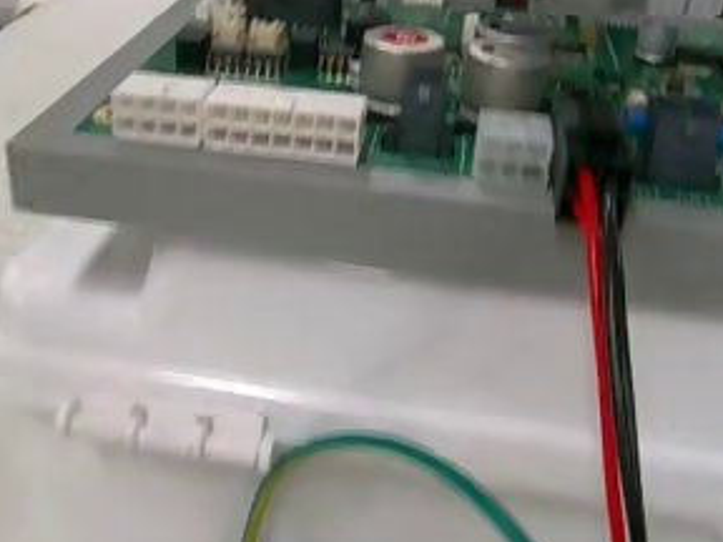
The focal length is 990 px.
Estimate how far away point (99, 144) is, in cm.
20.1
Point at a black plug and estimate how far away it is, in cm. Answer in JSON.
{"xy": [578, 131], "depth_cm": 18.1}
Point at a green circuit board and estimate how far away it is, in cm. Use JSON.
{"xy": [603, 61], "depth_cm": 26.7}
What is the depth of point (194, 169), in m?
0.19
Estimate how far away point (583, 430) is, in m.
0.21
